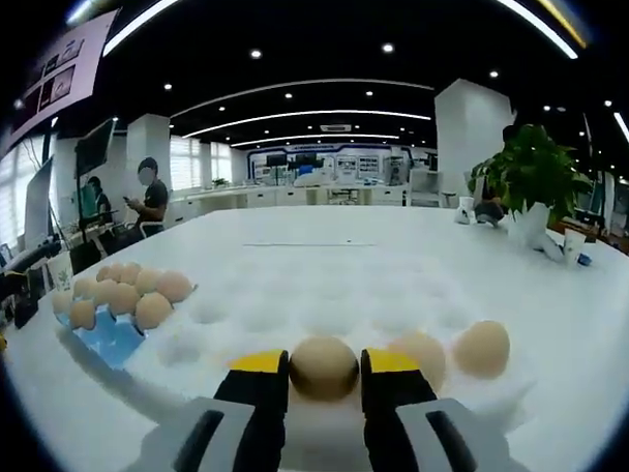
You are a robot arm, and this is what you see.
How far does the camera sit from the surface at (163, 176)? 3654 mm
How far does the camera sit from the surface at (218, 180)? 5474 mm
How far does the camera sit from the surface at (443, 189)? 2675 mm
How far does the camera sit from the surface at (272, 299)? 195 mm
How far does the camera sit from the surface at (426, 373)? 90 mm
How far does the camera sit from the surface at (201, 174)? 5466 mm
